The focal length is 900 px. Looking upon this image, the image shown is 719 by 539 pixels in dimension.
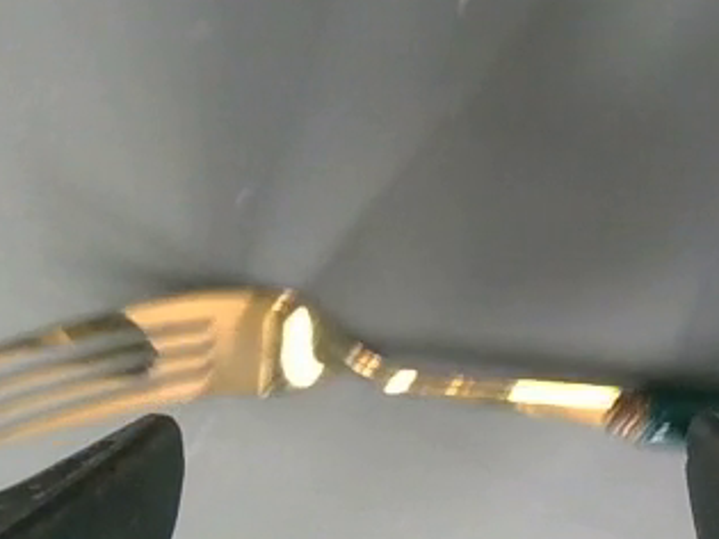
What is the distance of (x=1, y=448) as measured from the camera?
0.615 feet

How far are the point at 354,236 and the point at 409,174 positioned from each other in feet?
0.049

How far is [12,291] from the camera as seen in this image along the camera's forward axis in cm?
15.8

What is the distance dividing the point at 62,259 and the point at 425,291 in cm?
6.0

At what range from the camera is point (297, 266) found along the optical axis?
147 millimetres

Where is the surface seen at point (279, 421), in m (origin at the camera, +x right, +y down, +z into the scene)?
(-0.015, 0.029, 0.173)

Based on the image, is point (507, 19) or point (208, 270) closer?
point (507, 19)

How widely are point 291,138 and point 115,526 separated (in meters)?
0.058

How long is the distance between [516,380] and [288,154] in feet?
0.193

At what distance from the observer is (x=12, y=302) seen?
16.0 cm

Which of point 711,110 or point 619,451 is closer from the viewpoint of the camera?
point 711,110

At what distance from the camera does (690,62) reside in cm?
11.6

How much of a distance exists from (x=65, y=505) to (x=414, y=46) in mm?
71

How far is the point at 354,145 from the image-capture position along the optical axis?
5.15 inches

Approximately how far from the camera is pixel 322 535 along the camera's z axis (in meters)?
0.197

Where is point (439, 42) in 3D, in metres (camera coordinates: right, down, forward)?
(0.011, -0.030, 0.119)

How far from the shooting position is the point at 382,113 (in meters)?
0.127

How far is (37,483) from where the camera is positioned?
0.109 metres

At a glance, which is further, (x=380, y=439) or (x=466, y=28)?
(x=380, y=439)

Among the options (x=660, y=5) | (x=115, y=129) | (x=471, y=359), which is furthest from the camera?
(x=471, y=359)

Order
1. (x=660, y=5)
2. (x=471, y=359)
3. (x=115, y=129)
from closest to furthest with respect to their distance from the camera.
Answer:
(x=660, y=5) < (x=115, y=129) < (x=471, y=359)

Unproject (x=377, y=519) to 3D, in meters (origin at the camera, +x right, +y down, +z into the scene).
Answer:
(0.004, 0.054, 0.191)
